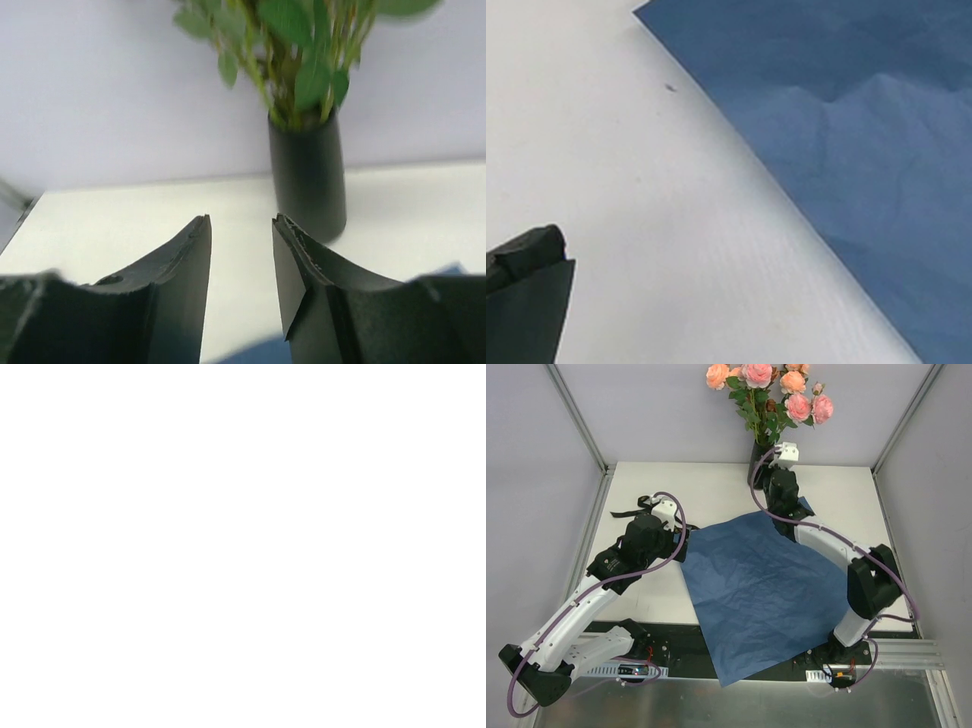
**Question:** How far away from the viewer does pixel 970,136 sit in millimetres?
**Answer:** 349 mm

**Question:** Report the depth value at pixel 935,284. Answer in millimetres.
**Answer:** 346 mm

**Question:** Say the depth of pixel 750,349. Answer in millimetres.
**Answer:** 371 mm

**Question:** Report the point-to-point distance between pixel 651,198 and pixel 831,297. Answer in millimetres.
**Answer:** 105 mm

